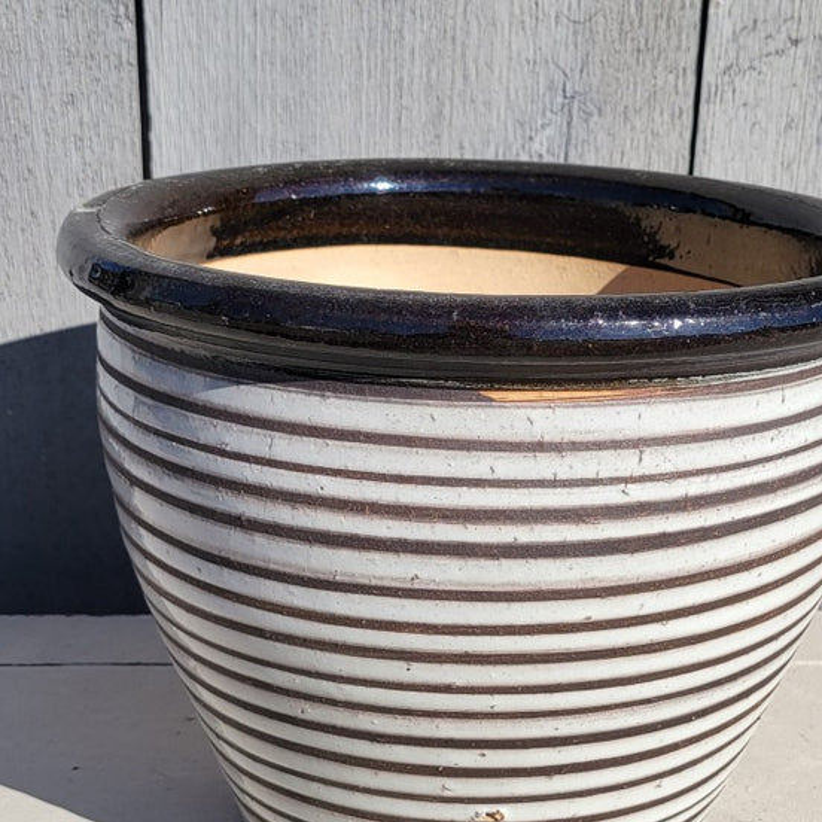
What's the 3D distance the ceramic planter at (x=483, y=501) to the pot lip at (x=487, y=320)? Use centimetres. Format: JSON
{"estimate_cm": 6.9}
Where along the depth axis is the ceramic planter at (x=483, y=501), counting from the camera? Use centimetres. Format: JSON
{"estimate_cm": 76.6}
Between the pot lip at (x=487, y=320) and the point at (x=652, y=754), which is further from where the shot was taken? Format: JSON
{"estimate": "point at (x=652, y=754)"}
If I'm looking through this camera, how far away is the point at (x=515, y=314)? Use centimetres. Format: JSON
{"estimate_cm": 73.4}
